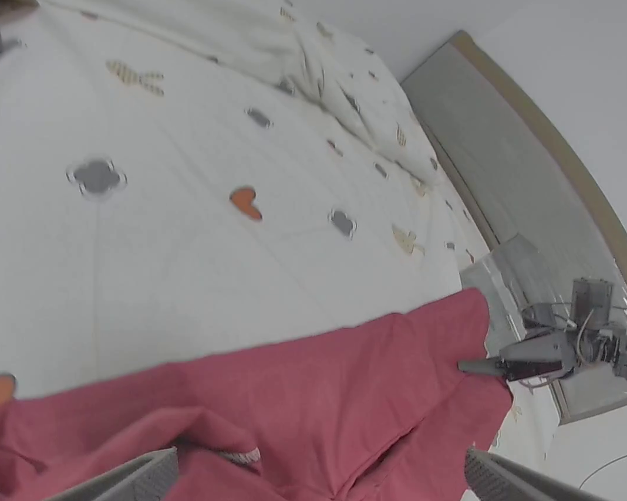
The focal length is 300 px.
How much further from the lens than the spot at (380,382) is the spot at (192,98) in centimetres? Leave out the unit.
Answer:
10.1
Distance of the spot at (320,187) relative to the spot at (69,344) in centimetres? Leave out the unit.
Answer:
34.6
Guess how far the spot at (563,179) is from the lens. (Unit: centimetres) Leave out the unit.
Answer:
80.5
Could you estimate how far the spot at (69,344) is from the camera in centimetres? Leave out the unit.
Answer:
14.5
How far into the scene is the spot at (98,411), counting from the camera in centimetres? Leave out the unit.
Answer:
12.4
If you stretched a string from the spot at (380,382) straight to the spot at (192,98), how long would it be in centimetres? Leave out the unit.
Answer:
39.1
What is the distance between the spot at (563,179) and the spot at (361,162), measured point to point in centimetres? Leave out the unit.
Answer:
73.8
